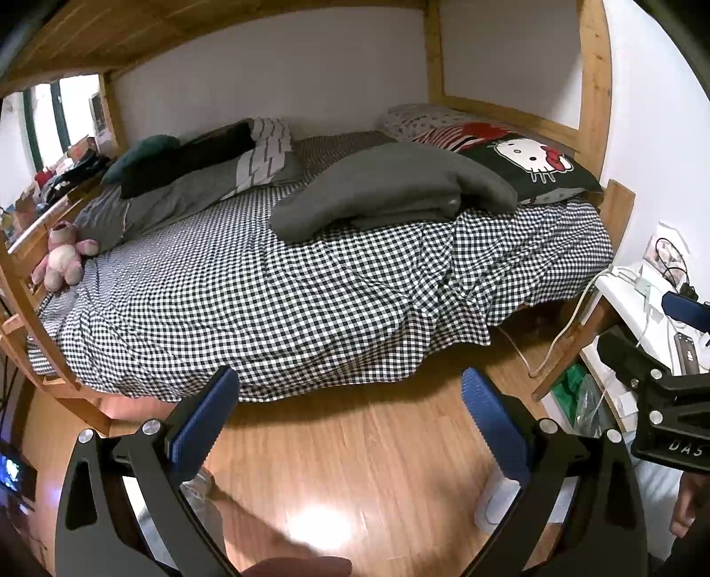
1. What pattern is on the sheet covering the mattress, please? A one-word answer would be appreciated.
Checked
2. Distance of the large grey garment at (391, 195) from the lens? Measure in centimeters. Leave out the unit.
50.8
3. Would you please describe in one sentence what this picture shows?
The picture shows a wooden-framed bed with bedding, pillows and a soft toy on it, in a room with a wood-look floor, with black and blue gripper parts in the foreground.
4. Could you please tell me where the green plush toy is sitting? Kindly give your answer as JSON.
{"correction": "The plush toy is pink, not green.", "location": "at the left end of the bed"}
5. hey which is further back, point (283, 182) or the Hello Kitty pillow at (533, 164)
point (283, 182)
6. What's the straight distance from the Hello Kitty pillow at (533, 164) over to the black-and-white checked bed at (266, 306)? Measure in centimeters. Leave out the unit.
77.6
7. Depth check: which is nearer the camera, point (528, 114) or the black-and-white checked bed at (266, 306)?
black-and-white checked bed at (266, 306)
